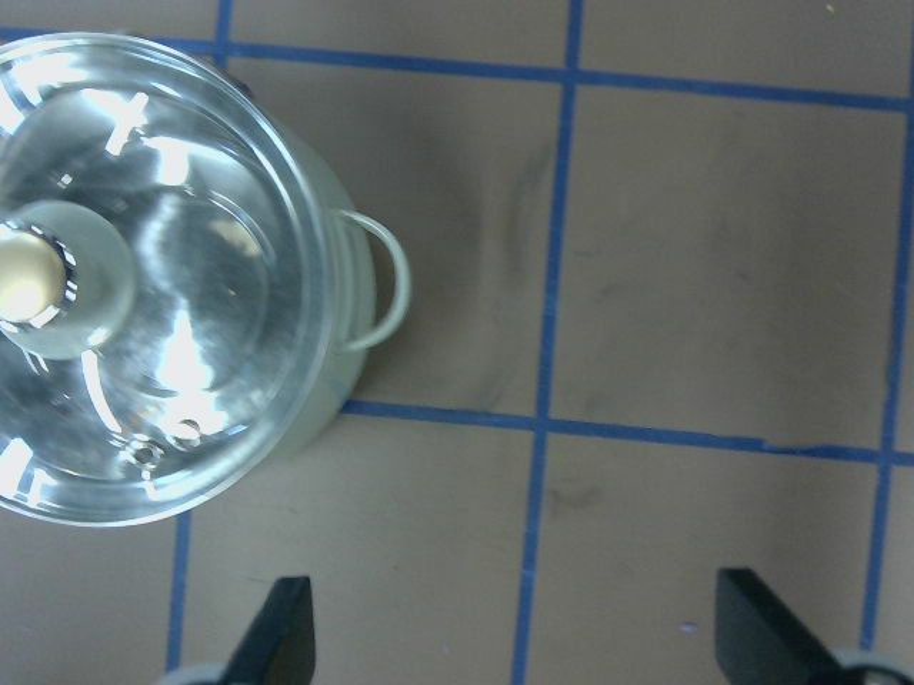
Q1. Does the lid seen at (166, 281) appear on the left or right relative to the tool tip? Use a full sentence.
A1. To center on the lid seen at (166, 281), the arm must translate left.

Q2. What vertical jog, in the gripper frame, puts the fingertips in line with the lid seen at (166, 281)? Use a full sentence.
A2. The up/down move of the end effector in its own frame that lines it up with the lid seen at (166, 281) is 2.9 in up.

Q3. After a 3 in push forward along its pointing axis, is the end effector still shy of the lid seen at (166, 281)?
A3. yep

